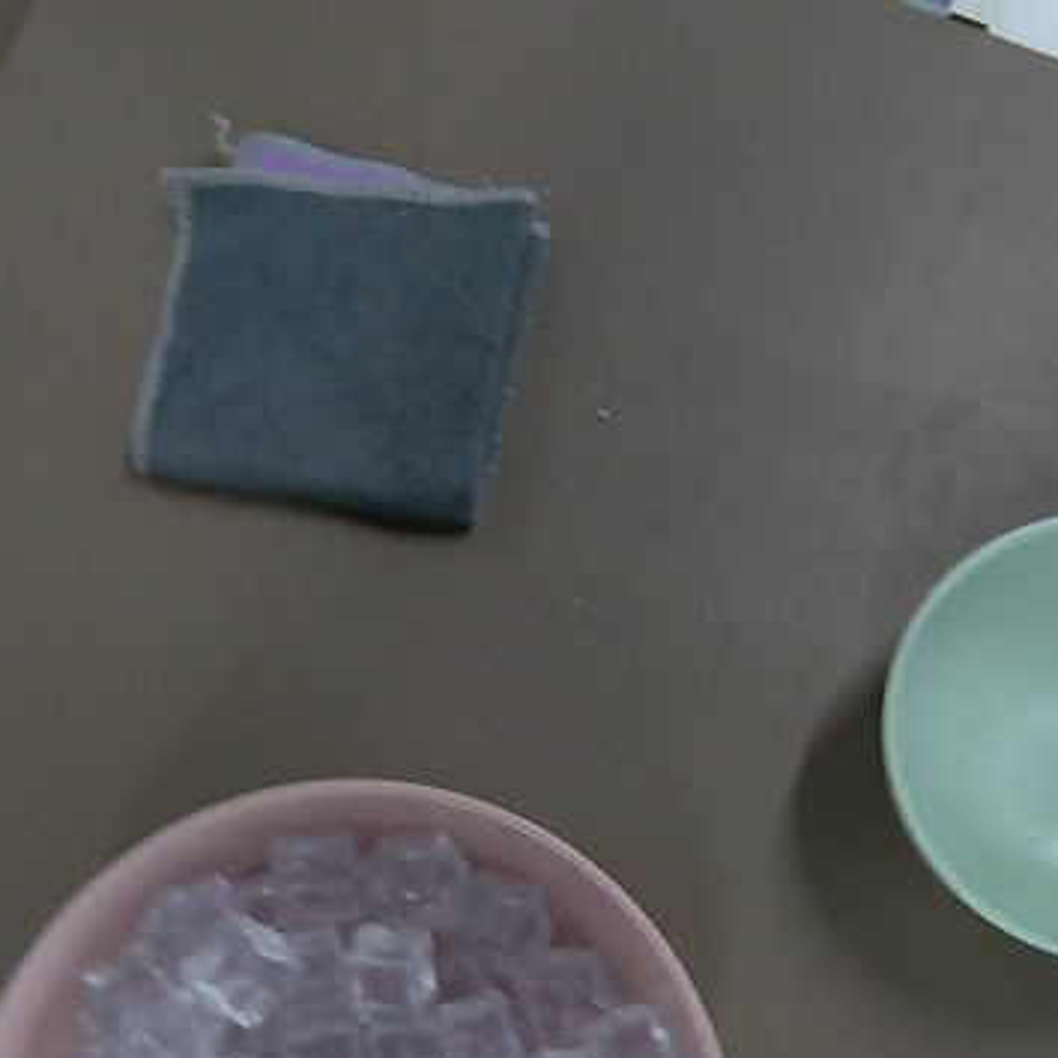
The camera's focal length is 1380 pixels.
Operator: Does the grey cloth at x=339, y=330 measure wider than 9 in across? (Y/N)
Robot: N
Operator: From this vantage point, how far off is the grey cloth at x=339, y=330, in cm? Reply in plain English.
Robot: From where the picture was taken, the grey cloth at x=339, y=330 is about 48.1 cm away.
